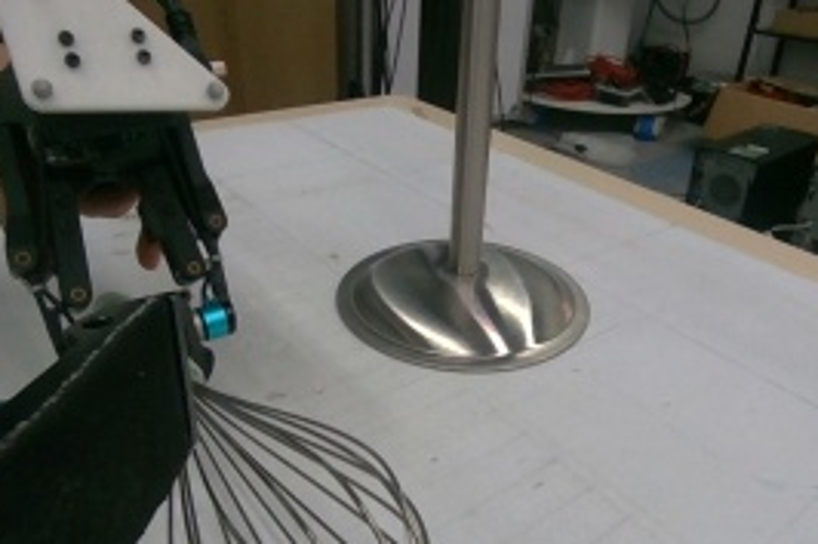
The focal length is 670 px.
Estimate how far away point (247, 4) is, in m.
1.864
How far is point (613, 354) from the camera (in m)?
0.351
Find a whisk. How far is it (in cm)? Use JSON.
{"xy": [299, 536], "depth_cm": 24.1}
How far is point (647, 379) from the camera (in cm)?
33.3
